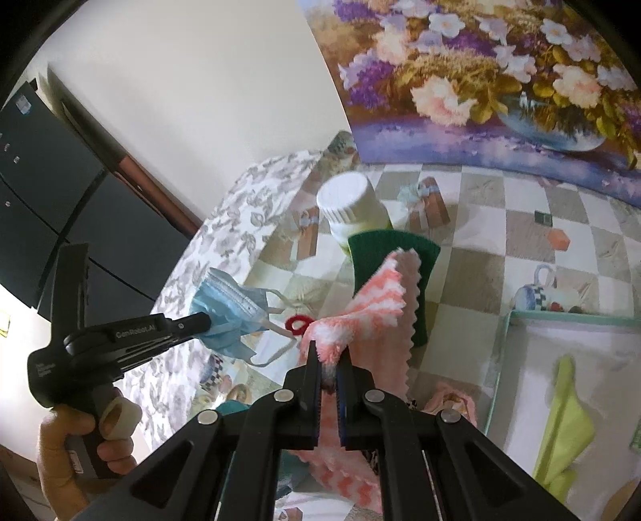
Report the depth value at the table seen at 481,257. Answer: approx. 21.8 cm
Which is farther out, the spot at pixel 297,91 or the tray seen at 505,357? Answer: the spot at pixel 297,91
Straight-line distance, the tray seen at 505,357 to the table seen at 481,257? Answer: approx. 10.7 cm
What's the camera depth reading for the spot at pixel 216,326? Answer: approx. 22.0 cm
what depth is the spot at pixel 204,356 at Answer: approx. 32.8 cm
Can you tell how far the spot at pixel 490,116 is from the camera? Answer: approx. 20.6 cm
